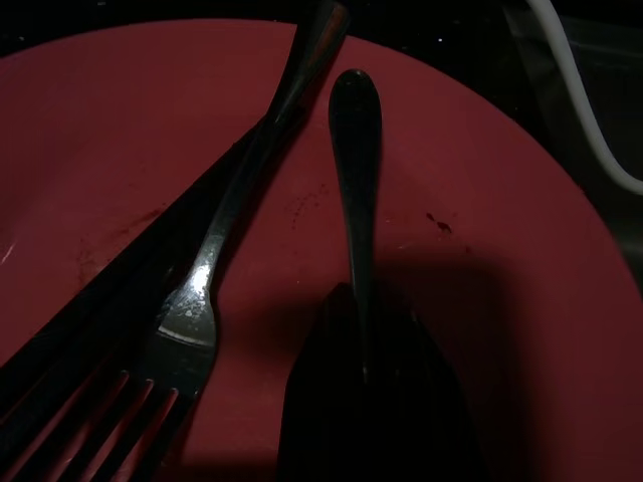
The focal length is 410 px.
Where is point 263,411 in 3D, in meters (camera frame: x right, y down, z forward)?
(-0.015, 0.042, 0.098)

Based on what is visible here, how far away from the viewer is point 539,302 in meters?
0.111

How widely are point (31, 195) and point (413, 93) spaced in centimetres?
11.3

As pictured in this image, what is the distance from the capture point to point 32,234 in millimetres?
112

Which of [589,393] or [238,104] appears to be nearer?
[589,393]

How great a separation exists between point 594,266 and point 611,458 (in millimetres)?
46

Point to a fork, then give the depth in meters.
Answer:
(203, 267), 0.102 meters

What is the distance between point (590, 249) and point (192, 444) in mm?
113

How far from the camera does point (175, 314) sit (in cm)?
9.8

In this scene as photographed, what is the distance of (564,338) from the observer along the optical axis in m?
0.105

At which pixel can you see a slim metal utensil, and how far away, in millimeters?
[355, 162], 114 millimeters

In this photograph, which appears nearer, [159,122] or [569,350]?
[569,350]

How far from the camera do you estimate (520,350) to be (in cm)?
10.9

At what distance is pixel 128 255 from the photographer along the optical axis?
0.308ft

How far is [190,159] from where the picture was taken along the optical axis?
0.410 feet

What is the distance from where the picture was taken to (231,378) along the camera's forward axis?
0.100 metres

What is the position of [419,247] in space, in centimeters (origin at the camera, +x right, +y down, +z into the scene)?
(2.7, 0.2, 11.4)

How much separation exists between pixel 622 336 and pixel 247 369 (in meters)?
0.094

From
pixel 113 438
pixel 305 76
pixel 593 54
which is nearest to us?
pixel 113 438
